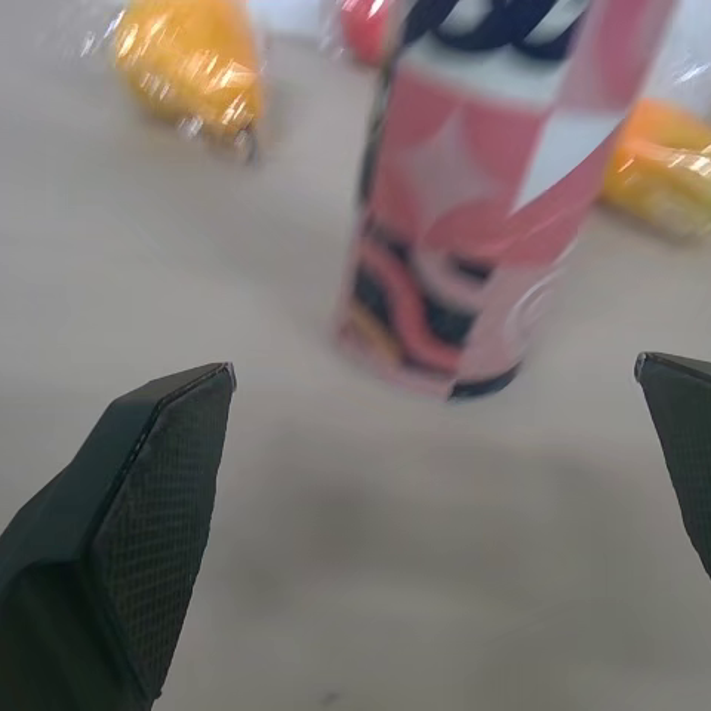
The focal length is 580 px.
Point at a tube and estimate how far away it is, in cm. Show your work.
Pixel: (493, 191)
Edges: (370, 122), (587, 213)
Span in pixels = √((587 − 370)² + (213 − 122)²) = 235 px
Physical span ≈ 6.4 cm
Distance from the camera = focal length × physical span ÷ span in pixels = 580 × 6.4 ÷ 235 = 15.8 cm
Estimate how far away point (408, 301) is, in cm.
16.7
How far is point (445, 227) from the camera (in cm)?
15.1
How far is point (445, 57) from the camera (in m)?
0.131
